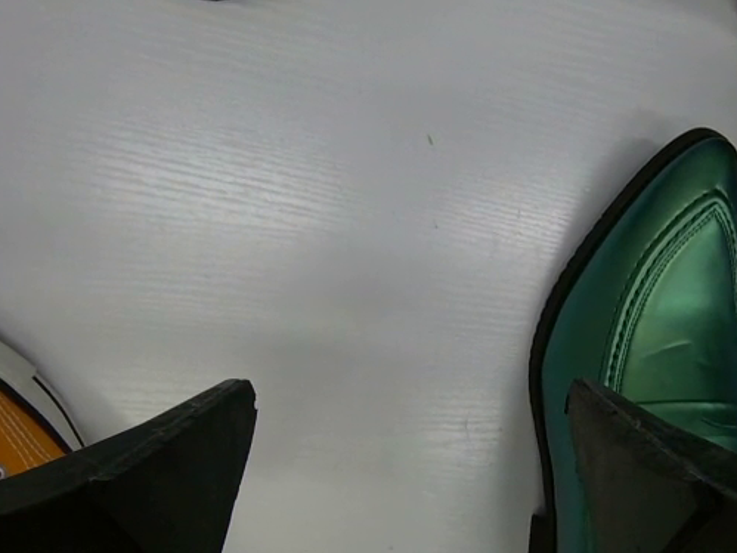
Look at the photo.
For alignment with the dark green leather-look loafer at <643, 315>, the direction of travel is right.
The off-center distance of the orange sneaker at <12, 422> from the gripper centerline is 0.172 metres to the left.
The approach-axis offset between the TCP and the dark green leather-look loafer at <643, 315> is 0.100 metres.
